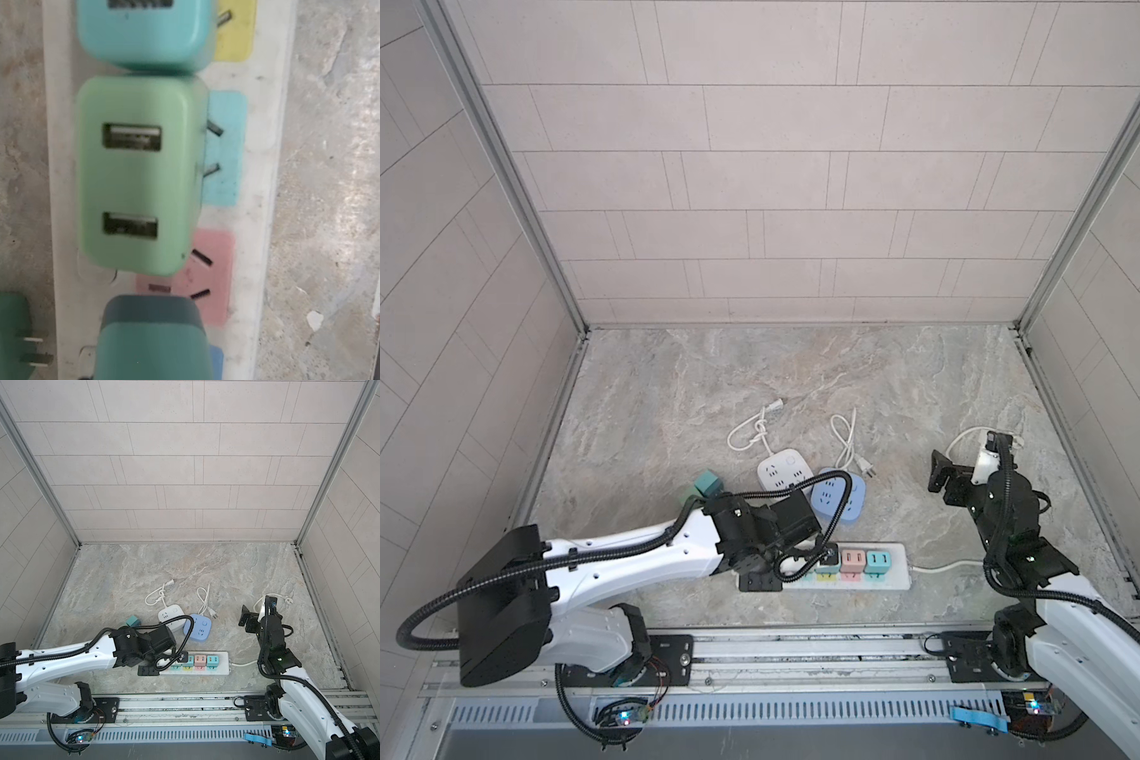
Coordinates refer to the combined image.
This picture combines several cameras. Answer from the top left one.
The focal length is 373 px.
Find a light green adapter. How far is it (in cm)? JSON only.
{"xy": [137, 175], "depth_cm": 7.8}
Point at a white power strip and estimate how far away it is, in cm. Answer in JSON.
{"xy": [267, 151], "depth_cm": 11.4}
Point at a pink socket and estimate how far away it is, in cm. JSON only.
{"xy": [208, 280], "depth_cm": 13.0}
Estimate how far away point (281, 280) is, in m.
0.155
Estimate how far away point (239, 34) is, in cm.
10.8
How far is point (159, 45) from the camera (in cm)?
6.9
